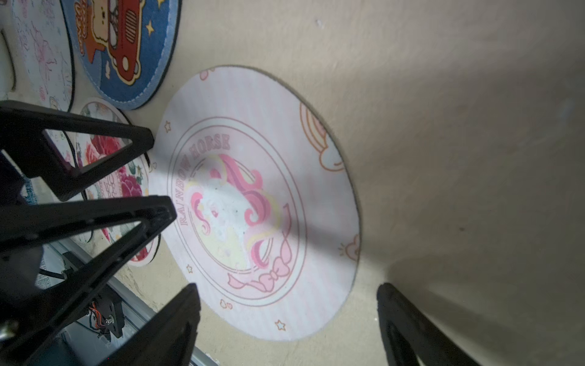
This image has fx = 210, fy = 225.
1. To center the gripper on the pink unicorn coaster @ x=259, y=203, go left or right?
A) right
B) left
B
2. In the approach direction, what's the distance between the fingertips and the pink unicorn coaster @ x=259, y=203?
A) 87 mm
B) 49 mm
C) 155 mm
B
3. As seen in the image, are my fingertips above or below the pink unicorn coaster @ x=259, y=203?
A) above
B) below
B
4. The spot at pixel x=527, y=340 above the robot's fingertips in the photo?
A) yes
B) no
B
